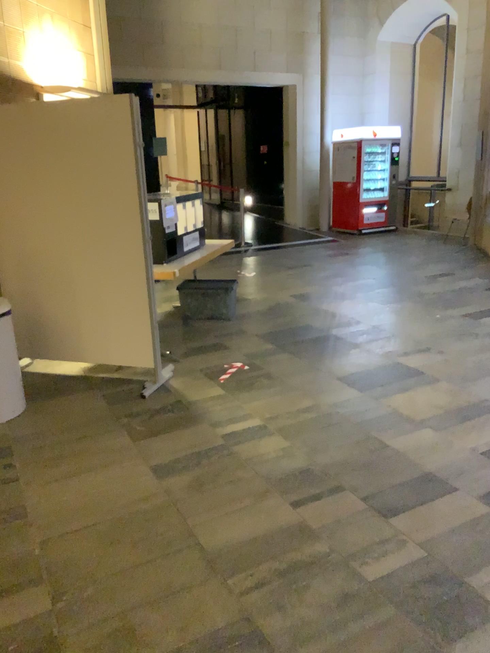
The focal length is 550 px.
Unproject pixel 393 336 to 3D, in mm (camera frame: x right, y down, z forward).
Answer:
(1283, 150, 4695)

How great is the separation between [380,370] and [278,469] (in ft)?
4.99

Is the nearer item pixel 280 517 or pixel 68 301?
pixel 280 517

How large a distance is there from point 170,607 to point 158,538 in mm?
391

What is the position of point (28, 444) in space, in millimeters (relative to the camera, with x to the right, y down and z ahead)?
(-1230, 710, 3111)

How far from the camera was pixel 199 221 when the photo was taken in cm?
491

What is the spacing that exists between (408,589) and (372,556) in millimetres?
201

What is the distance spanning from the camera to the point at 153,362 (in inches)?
153

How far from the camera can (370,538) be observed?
225 cm

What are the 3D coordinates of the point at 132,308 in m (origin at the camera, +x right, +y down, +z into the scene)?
(-0.77, -0.07, 3.76)

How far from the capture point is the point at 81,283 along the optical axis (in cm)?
385

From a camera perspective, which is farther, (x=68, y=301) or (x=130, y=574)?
(x=68, y=301)

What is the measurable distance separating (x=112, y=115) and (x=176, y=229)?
55.9 inches

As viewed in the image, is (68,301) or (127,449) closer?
(127,449)

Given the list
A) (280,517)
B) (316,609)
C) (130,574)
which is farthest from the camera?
(280,517)

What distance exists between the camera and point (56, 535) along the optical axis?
7.66 feet

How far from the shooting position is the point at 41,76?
15.3 ft

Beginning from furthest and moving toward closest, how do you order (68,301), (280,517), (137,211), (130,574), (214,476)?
(68,301) → (137,211) → (214,476) → (280,517) → (130,574)

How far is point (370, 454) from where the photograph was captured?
288 centimetres

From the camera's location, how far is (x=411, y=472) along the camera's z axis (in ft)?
8.85

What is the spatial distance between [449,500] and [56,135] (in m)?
3.18

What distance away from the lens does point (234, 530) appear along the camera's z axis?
233 cm

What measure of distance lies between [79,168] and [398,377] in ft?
8.54
